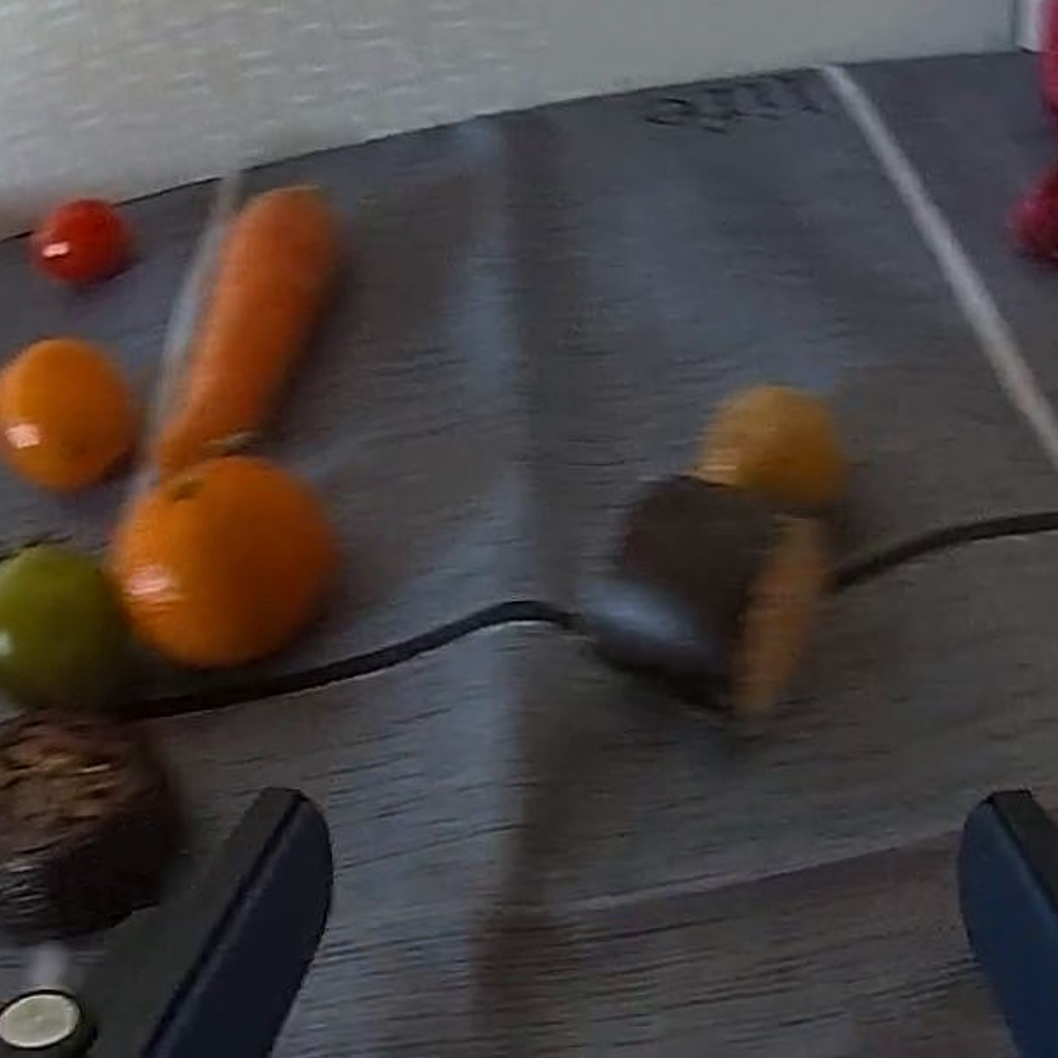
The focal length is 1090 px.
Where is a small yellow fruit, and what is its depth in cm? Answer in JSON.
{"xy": [777, 445], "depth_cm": 18.3}
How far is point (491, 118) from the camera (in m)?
0.323
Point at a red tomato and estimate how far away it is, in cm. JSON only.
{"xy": [85, 238], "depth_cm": 28.4}
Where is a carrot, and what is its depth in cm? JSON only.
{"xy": [280, 253], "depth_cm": 24.5}
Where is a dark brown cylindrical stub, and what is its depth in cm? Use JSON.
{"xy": [710, 587], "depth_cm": 15.0}
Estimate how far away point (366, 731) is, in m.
0.176
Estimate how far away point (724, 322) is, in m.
0.237
